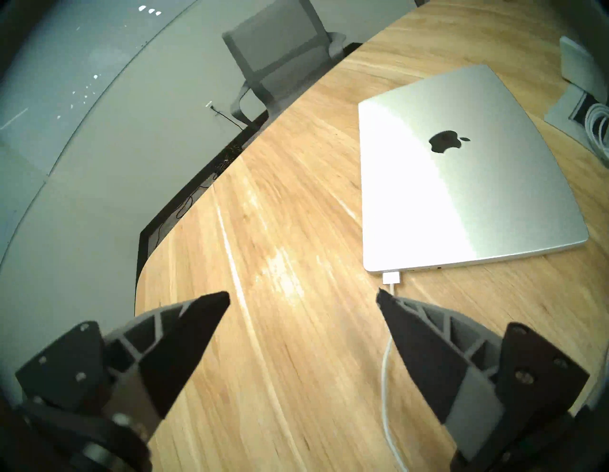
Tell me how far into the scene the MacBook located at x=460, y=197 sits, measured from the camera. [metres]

0.223 m.

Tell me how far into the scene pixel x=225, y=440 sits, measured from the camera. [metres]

0.242 m.

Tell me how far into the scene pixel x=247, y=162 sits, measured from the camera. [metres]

0.525 m.

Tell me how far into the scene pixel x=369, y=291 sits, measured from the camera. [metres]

0.246 m.

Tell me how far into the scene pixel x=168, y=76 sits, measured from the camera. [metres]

1.678 m.

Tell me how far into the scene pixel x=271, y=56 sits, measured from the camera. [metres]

1.032 m.

